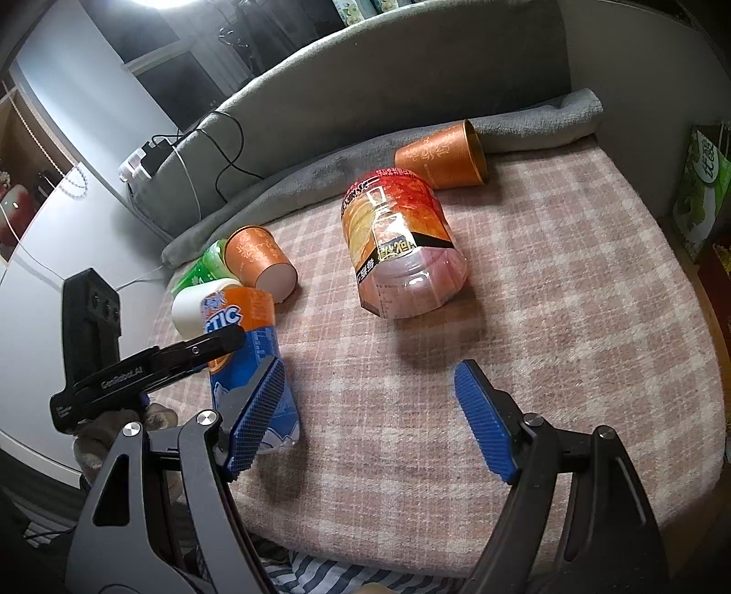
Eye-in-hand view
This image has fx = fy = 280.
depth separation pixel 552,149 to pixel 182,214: 9.8 inches
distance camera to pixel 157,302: 21.6 inches
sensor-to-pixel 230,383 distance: 6.6 inches
